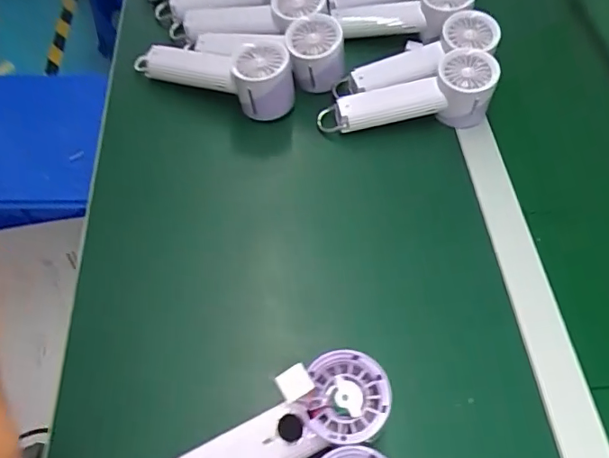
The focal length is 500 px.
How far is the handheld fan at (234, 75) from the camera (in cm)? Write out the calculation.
Endpoints: (134, 68), (291, 63)
Physical size ≈ 18.3 cm
Apparent size = √((291 - 134)² + (68 - 63)²) = 157 px
Depth = focal length · physical size / apparent size = 500 · 18.3 / 157 = 58.3 cm
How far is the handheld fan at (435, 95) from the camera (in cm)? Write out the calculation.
Endpoints: (322, 110), (489, 104)
Physical size ≈ 19.1 cm
Apparent size = √((489 - 322)² + (110 - 104)²) = 167 px
Depth = focal length · physical size / apparent size = 500 · 19.1 / 167 = 57.2 cm
